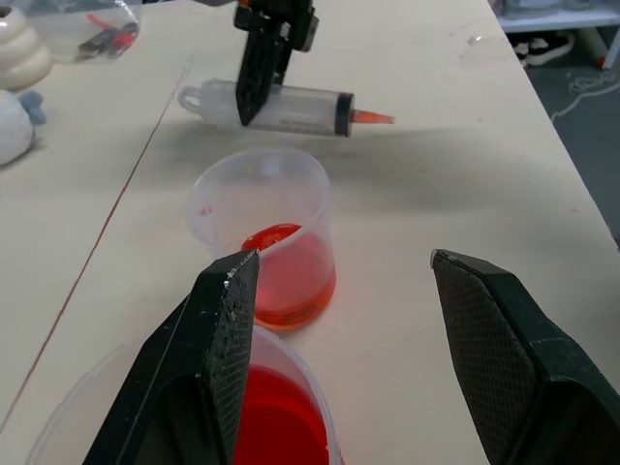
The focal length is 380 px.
Work out how far the spot at [58, 109] is from the camera's viewpoint. Answer in millimetres. -> approximately 454 mm
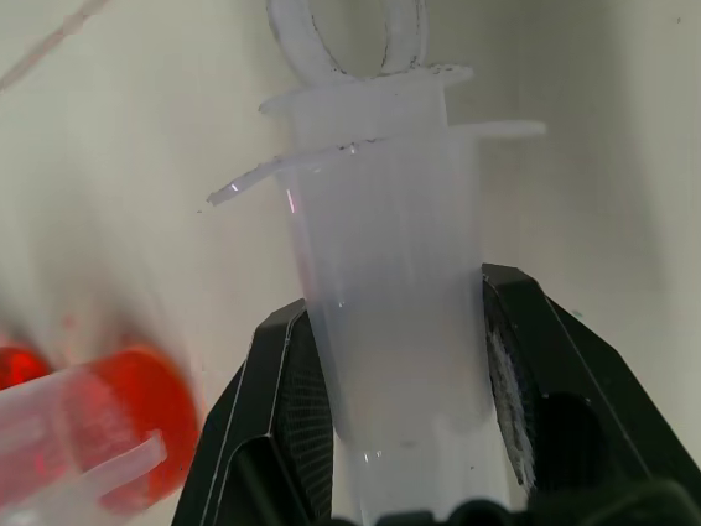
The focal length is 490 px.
Work out how far the spot at [377, 219] is from the camera's viewpoint. Answer in millimetres. -> approximately 76 mm
